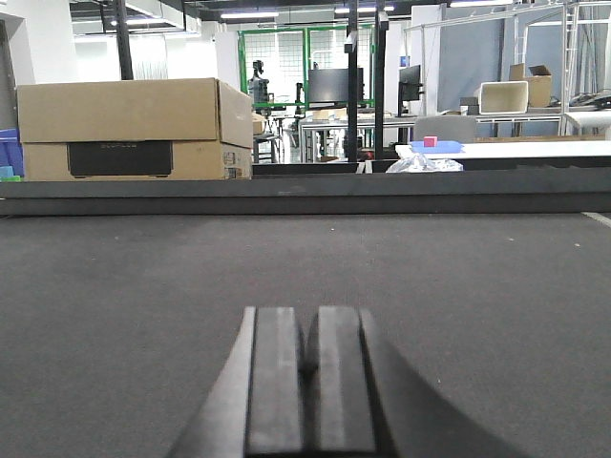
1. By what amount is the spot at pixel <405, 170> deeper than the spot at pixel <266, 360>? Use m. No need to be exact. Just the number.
1.56
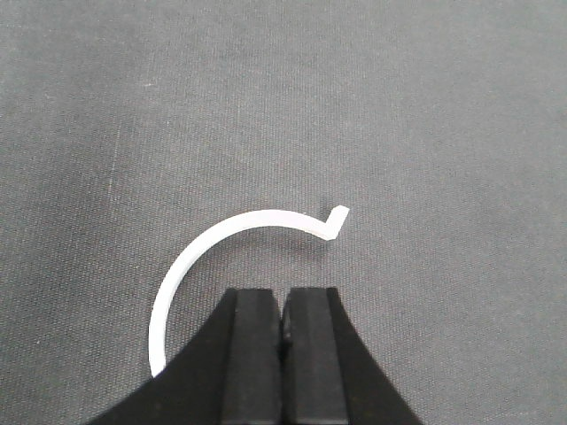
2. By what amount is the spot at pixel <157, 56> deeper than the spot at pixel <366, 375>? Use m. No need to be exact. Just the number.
0.27
